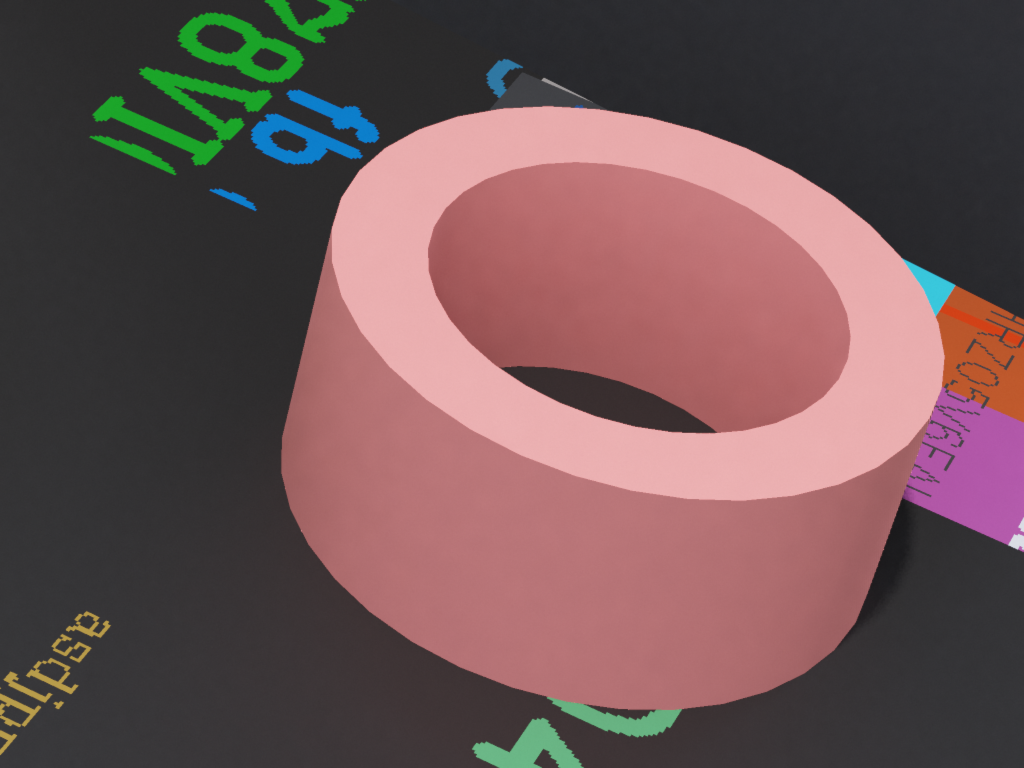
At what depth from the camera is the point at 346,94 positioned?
83.6cm

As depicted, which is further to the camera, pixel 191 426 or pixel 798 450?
pixel 191 426

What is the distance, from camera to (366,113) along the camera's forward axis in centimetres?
83.2

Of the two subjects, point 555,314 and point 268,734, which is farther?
point 555,314

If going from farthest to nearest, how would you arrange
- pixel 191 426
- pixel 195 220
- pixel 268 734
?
pixel 195 220
pixel 191 426
pixel 268 734

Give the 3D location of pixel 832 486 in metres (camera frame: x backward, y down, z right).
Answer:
(-0.691, 0.017, 0.054)

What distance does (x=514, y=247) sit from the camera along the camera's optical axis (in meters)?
0.76

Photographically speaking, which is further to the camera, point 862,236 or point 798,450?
point 862,236

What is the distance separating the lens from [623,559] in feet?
2.25

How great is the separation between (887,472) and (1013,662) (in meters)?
0.06

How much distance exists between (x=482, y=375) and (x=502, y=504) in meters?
0.02

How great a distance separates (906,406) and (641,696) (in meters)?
0.07

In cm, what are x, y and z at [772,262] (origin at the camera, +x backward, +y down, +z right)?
(-75.0, -2.2, 4.7)

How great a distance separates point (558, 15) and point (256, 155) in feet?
0.25

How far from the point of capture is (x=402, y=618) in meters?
0.71

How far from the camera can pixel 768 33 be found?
824 mm

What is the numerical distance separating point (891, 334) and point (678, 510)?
6.8 cm

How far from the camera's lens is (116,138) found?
806 millimetres

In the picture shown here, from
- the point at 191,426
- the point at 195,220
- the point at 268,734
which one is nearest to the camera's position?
the point at 268,734

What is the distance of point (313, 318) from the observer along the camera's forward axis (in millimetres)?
724

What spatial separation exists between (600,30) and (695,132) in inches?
3.33

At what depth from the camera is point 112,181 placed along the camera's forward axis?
0.80 m

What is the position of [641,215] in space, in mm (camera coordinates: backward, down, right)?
(-758, -31, 24)
